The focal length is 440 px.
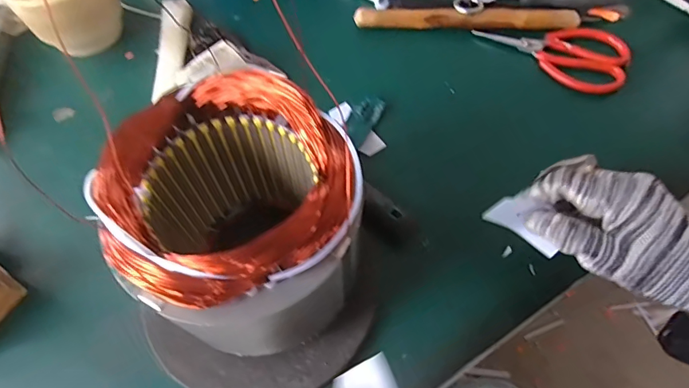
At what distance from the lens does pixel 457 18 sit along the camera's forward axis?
20.33 inches

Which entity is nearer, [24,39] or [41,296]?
[41,296]

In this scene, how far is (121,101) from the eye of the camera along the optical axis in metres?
0.492

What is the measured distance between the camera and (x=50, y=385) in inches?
14.23

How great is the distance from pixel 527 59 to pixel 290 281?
0.399 metres

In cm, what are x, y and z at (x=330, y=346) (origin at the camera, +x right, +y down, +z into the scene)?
(-1.2, 12.0, 34.9)

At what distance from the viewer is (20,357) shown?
0.369 m

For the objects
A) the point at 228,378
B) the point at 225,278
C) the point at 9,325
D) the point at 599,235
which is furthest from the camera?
the point at 9,325

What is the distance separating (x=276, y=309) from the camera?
9.66 inches

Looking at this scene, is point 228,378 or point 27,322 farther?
point 27,322

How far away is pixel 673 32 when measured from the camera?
50.8 cm

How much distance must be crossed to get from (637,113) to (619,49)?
3.17 inches

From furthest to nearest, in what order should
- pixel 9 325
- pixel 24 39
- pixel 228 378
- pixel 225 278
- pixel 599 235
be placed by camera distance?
pixel 24 39
pixel 9 325
pixel 228 378
pixel 599 235
pixel 225 278

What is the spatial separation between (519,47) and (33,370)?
575mm

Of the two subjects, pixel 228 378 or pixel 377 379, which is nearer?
pixel 377 379

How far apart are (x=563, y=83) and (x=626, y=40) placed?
98 mm

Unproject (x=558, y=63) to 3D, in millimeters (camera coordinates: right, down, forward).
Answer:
(233, -142, 499)

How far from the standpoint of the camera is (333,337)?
35.2cm

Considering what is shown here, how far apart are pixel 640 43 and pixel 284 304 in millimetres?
494

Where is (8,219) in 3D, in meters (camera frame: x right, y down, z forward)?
(-0.341, 0.026, 0.437)

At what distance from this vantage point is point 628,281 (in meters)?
0.292

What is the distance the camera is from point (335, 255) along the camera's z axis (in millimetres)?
248

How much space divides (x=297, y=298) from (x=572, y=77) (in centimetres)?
40.0
